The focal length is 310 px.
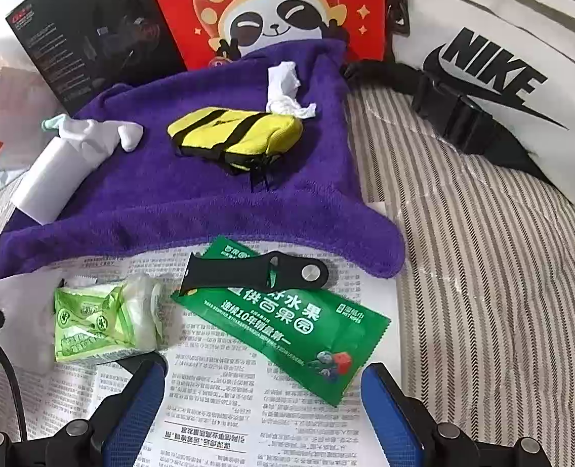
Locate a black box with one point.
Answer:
(95,26)

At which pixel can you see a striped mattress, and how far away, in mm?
(510, 320), 152 mm

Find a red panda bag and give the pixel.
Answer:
(272, 1)

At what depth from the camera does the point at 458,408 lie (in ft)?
0.423

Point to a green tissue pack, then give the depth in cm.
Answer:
[95, 325], 15.8 cm

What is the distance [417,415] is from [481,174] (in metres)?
0.216

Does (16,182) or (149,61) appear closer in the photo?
(149,61)

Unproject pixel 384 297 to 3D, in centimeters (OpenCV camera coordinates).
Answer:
(5.6, 3.5, 16.8)

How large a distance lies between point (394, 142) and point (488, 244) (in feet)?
0.377

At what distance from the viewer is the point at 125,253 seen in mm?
217

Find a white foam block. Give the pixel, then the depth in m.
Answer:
[54, 178], 0.232 m

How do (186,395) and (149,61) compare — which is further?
(149,61)

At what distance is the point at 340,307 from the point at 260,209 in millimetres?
72

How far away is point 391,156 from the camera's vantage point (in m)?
0.239

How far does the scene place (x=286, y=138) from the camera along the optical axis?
0.215 metres

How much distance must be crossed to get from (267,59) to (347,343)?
28.2 centimetres

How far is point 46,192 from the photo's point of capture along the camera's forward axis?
229 mm

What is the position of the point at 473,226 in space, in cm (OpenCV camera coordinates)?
(13.0, -0.9, 19.2)

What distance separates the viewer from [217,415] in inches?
5.69

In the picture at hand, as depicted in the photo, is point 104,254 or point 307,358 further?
point 104,254

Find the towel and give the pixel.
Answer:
(206, 193)

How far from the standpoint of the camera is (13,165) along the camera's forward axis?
342mm

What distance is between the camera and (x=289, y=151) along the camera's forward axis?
235 millimetres
